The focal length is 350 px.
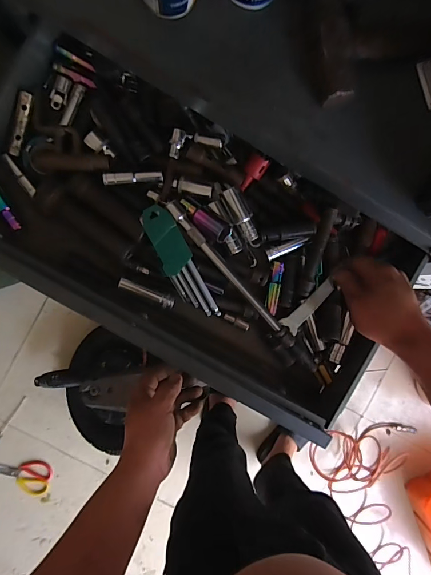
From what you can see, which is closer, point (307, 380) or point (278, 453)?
point (307, 380)

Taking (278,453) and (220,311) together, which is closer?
(220,311)

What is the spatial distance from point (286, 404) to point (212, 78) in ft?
1.362

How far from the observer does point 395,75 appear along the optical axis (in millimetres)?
405

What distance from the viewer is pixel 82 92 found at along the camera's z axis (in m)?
0.482

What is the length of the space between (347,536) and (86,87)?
2.876ft

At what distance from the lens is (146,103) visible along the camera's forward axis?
0.480m

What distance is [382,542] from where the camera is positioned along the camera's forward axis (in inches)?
49.19

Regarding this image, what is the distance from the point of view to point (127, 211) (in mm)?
492

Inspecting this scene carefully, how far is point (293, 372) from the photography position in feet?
1.761

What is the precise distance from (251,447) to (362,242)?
94.7 cm

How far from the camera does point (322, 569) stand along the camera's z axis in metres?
0.356

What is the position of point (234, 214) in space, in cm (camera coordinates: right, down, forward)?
(2.7, -10.3, 48.8)

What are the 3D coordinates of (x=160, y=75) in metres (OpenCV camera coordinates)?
(-0.065, -0.250, 0.410)

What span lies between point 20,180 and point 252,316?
1.227 feet

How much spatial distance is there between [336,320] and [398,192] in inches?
7.27

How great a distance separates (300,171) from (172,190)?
179 millimetres

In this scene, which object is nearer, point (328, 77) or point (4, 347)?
point (328, 77)

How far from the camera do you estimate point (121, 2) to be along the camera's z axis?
0.382 meters

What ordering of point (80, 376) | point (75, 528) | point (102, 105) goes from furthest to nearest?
point (80, 376)
point (102, 105)
point (75, 528)

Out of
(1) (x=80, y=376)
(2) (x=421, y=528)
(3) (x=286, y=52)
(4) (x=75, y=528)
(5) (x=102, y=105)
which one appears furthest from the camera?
(2) (x=421, y=528)

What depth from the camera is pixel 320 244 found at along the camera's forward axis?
1.617 ft

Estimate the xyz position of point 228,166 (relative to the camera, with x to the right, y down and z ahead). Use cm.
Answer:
(1.9, -17.2, 49.4)
